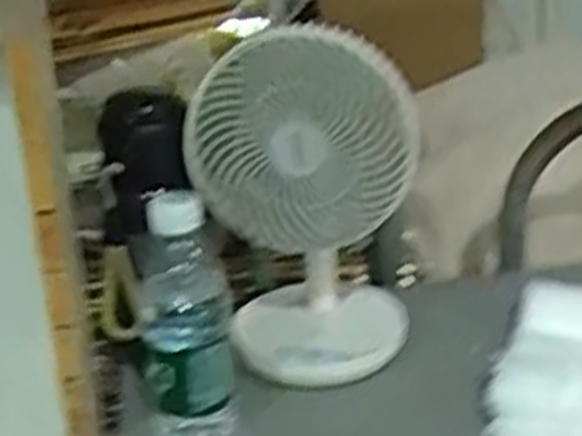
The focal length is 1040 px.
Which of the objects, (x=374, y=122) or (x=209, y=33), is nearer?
(x=374, y=122)

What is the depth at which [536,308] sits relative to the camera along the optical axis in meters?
0.833

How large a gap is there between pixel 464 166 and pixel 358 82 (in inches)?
20.85

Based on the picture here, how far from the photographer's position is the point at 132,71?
2.572 feet

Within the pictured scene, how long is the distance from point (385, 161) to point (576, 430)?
0.218m

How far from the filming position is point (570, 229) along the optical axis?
1.096 metres

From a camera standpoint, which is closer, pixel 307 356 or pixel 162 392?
pixel 162 392

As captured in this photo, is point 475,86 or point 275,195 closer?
point 275,195

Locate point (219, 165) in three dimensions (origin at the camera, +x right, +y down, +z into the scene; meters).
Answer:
(-0.051, -0.038, 0.740)

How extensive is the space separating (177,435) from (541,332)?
28.8 cm

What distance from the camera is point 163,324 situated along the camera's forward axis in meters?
0.703

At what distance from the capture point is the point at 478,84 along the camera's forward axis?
122.4cm

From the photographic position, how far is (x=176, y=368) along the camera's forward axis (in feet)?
2.233

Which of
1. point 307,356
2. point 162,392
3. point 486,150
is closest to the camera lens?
point 162,392

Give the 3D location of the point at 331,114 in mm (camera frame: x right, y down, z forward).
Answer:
(28, -71, 708)

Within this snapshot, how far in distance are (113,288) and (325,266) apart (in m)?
0.181

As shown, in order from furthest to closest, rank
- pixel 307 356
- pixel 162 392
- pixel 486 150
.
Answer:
pixel 486 150 → pixel 307 356 → pixel 162 392

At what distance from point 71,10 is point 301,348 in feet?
1.005

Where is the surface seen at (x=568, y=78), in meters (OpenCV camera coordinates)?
(0.341, -0.172, 1.266)

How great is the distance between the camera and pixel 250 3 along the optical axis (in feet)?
2.743

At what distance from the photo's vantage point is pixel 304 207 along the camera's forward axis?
730 mm

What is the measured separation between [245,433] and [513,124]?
64.2 cm

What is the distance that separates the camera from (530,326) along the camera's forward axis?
0.805 metres
